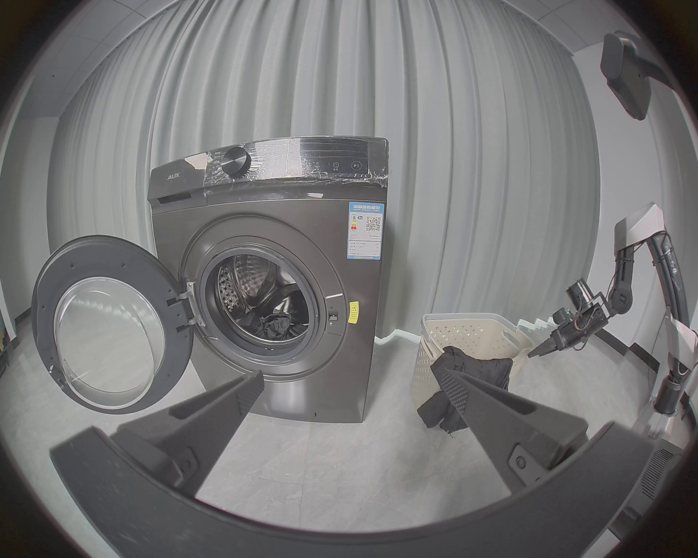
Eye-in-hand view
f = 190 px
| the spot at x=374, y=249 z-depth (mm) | 374 |
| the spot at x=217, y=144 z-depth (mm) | 728 |
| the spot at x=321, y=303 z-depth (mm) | 425 |
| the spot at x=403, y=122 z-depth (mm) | 702 |
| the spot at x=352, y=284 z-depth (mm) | 399 |
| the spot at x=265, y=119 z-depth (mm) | 684 |
